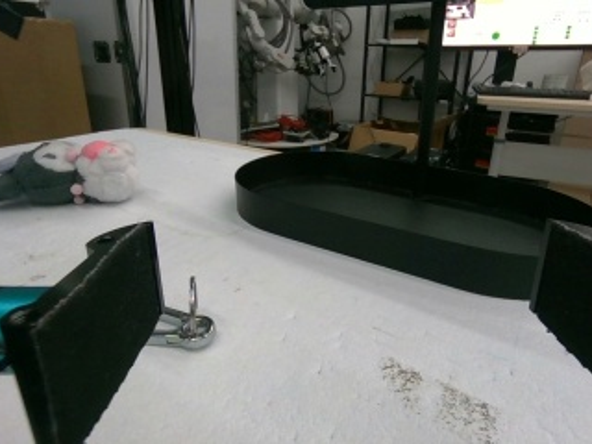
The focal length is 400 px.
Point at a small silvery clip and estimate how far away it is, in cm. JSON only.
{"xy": [189, 335], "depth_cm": 18.9}
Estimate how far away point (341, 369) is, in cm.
17.9
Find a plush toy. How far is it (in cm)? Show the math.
Location: (61, 172)
Edges: (50, 141), (50, 204)
Size in pixels = 204 − 141 = 63 px
Actual size ≈ 5.5 cm
Depth = focal length × actual size ÷ size in pixels = 400 × 5.5 ÷ 63 = 34.9 cm
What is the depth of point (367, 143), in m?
2.721
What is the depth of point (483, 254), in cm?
23.0
